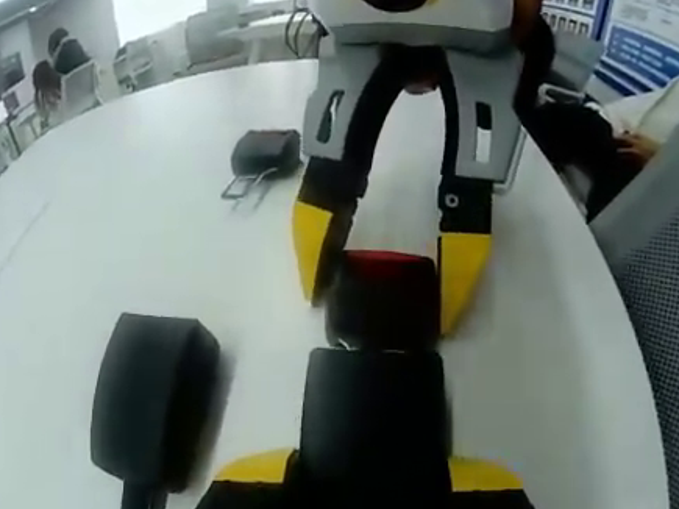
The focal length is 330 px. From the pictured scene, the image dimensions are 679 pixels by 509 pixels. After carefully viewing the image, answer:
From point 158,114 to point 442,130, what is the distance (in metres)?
0.419

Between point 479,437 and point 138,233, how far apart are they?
0.259 metres

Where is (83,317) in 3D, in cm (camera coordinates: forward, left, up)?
(16.9, 17.1, -3.3)

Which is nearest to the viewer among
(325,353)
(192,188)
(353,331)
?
(325,353)

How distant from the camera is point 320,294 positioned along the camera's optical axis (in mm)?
168

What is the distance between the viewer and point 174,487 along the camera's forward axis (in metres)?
0.096

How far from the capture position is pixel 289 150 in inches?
9.70

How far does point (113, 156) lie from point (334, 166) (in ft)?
1.187

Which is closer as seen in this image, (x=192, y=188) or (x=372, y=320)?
(x=372, y=320)

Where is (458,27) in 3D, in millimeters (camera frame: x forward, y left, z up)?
(101, -43, 90)

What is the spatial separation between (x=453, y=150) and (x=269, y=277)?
117mm

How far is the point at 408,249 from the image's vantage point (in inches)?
7.66

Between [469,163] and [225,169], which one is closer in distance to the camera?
[469,163]

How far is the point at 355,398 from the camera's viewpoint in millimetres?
100

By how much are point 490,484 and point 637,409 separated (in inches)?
4.91

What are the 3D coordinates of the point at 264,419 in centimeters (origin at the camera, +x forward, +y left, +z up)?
(12.6, 3.3, -6.9)

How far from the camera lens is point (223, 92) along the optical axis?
18.39 inches

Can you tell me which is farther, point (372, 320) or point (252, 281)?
point (252, 281)

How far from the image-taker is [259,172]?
0.815ft

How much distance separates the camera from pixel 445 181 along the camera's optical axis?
13.1 centimetres

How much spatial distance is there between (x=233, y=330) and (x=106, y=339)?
0.279 ft

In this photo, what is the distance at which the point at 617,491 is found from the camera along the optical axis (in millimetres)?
82

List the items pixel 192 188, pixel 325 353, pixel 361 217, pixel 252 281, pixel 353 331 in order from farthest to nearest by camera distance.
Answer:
pixel 192 188 → pixel 361 217 → pixel 252 281 → pixel 353 331 → pixel 325 353
